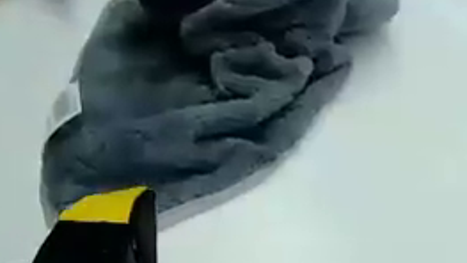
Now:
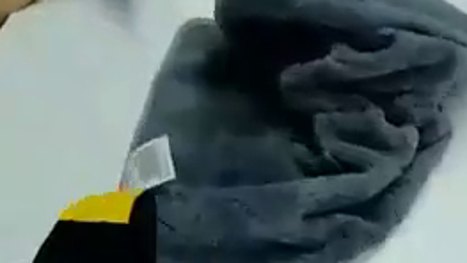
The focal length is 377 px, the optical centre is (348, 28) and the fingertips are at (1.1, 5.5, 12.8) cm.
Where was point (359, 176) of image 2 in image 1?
[246, 101]
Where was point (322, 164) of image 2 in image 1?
[217, 97]
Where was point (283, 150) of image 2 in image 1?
[190, 92]
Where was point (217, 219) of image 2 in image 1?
[118, 148]
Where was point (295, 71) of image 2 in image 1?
[192, 18]
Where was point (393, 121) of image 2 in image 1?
[284, 53]
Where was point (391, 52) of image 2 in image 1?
out of view
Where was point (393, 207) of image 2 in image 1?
[284, 130]
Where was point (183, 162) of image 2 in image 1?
[99, 110]
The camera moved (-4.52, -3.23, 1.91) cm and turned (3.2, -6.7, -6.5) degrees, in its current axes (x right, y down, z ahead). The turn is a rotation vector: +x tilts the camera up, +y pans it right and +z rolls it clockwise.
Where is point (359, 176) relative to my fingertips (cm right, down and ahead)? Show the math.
Same point in image 1: (246, 101)
Lens distortion: small
Without the rotation = (246, 101) rotated by (-3.2, 6.7, 6.5) degrees = (282, 111)
Parallax in x = 282 - 359 = -77 px
Pixels from centre = 282 - 348 = -66 px
Depth = (focal length * move right - pixels from centre * move ahead) / parallax = (377 * (-4.52) - (-66) * 1.91) / (-77) = (-1704.04 - (-126.06)) / (-77) = -1577.98 / (-77) = 20.5 cm
Right of the camera ~ 0.6 cm
Down from the camera ~ 8.5 cm
From the fingertips = (right, down, depth) - fingertips = (0.6, 8.5, 20.5) - (1.1, 5.5, 12.8) = (-0.5, 3.0, 7.7) cm
Would closing now pinch that exact spot? no
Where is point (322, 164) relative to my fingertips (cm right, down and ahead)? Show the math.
Same point in image 1: (217, 97)
Lens distortion: too large to triangulate
Estimated depth ~ 21.6 cm
Right of the camera ~ -1.6 cm
Down from the camera ~ 8.2 cm
From the fingertips = (right, down, depth) - fingertips = (-1.6, 8.2, 21.6) - (1.1, 5.5, 12.8) = (-2.7, 2.7, 8.8) cm
Would closing now pinch that exact spot? no
